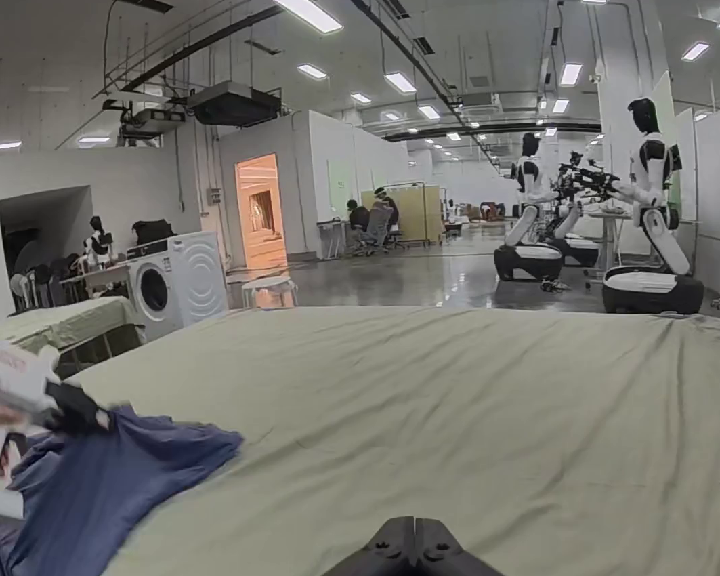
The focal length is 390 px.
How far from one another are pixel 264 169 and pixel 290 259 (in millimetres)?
1972

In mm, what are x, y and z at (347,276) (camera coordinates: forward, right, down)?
(5624, -179, -166)

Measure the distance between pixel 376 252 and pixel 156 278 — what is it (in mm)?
5179

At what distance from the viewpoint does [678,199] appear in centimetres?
257.1

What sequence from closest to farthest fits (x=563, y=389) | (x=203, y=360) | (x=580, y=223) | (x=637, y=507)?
(x=637, y=507)
(x=563, y=389)
(x=203, y=360)
(x=580, y=223)

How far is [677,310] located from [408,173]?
6.55m

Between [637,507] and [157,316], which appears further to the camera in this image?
[157,316]

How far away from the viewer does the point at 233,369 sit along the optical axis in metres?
0.82

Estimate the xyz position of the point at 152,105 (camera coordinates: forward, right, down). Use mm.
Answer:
(6445, -4042, -3667)

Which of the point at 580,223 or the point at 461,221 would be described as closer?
the point at 580,223

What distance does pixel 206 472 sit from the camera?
428mm

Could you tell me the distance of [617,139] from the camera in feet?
15.57

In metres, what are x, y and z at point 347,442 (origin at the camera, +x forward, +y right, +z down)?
(0.478, -0.019, 0.201)

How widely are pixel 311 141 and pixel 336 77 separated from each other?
5.778ft

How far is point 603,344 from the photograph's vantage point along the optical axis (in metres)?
0.71

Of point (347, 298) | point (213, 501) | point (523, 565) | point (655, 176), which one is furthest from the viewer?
point (347, 298)

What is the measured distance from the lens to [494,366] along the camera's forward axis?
667mm

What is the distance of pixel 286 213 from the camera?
7.72 metres

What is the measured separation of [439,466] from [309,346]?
56.7 cm

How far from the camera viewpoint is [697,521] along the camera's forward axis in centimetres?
22.0

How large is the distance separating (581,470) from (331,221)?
751.5 centimetres

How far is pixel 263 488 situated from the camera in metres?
0.40

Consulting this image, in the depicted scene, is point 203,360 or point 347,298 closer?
point 203,360
